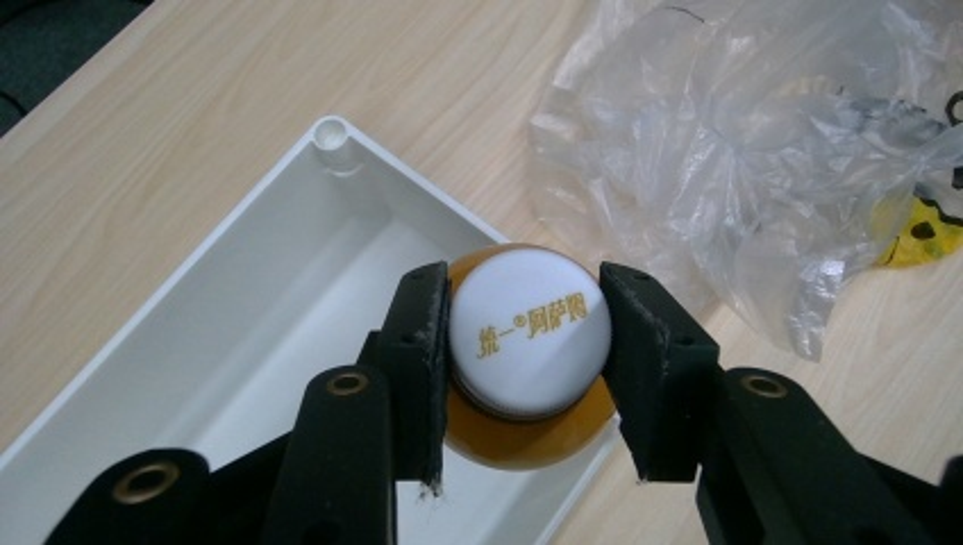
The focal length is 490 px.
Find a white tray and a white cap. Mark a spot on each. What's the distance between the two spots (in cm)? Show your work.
White tray: pixel (262, 314), depth ≈ 29.3 cm
White cap: pixel (530, 325), depth ≈ 9.0 cm
Offset in the image plane ≈ 14.0 cm
Depth offset = 29.3 − 9.0 = 20.3 cm
Straight-line distance = √(offset in the image plane² + depth offset²) = √(14.0² + 20.3²) = 24.7 cm
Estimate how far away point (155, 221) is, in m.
0.319
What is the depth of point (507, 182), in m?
0.315
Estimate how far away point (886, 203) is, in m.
0.230
